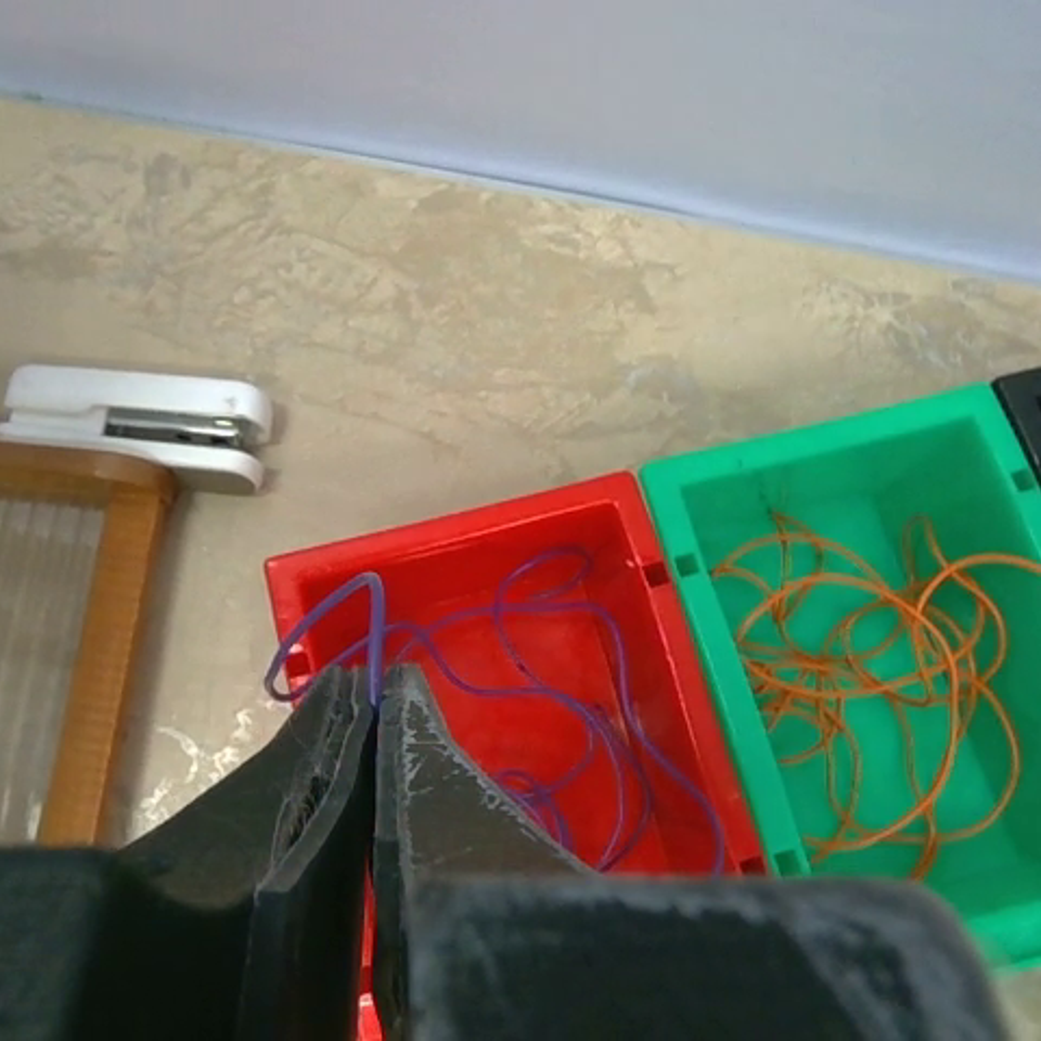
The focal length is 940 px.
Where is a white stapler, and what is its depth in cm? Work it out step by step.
Position in the image: (185, 421)
Endpoints: (8, 400), (262, 442)
Apparent span = √((262 - 8)² + (442 - 400)²) = 257 px
Real span ≈ 9.9 cm
Depth = focal length × real span / apparent span = 940 × 9.9 / 257 = 36.2 cm
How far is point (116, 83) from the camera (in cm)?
43.0
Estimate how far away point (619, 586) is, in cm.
30.9
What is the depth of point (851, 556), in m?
0.333
